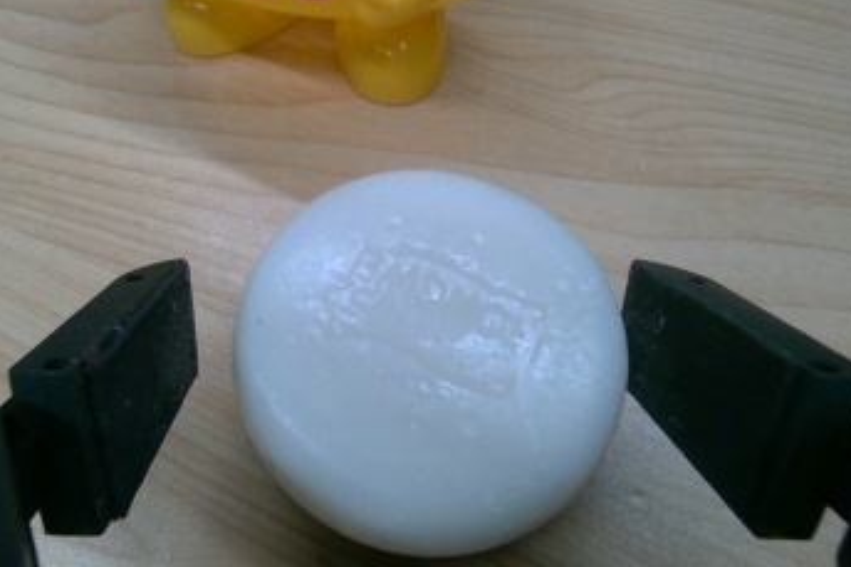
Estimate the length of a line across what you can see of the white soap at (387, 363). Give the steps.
Physical size ~ 6.1 cm
Edge pixels: (236, 363), (624, 363)
Apparent size = 624 - 236 = 388 px
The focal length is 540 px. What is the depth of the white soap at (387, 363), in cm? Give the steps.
Distance from the camera = focal length * physical size / apparent size = 540 * 6.1 / 388 = 8.5 cm
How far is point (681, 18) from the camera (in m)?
0.170
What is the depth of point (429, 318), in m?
0.084
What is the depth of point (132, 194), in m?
0.142
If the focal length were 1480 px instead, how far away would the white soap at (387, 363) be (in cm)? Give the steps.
Distance from the camera = focal length * physical size / apparent size = 1480 * 6.1 / 388 = 23.3 cm
